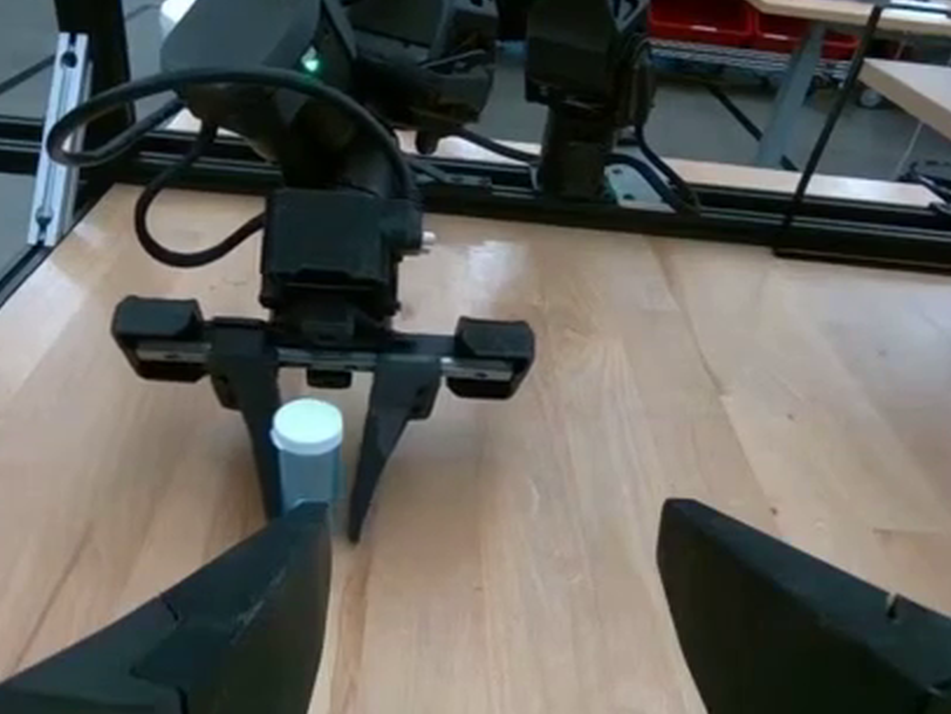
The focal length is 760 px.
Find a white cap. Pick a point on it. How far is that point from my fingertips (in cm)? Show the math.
Where the fingertips would meet: at (493, 529), depth ≈ 10.9 cm
White cap: at (310, 420), depth ≈ 29.0 cm
Forward = object depth - fingertip depth = 29.0 - 10.9 = 18.1 cm
Right of the fingertips ≈ -5.2 cm
Down from the fingertips ≈ -1.1 cm
Total distance = √(forward² + right² + down²) = √(18.1² + (-5.2)² + (-1.1)²) = 18.9 cm
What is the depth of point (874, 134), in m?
3.400
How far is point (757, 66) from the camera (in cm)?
367.8
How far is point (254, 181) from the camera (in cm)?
58.6
